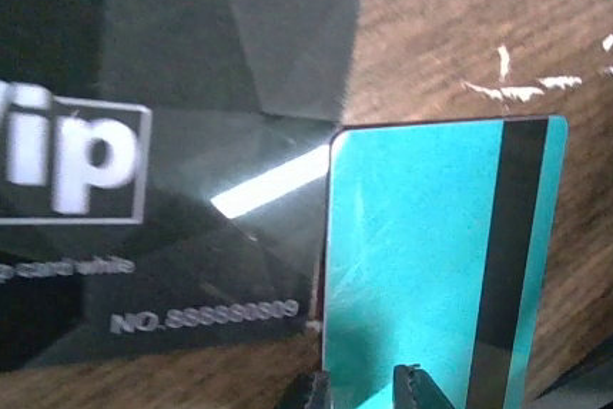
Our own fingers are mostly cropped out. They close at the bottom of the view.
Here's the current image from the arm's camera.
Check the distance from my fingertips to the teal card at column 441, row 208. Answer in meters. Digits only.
0.036
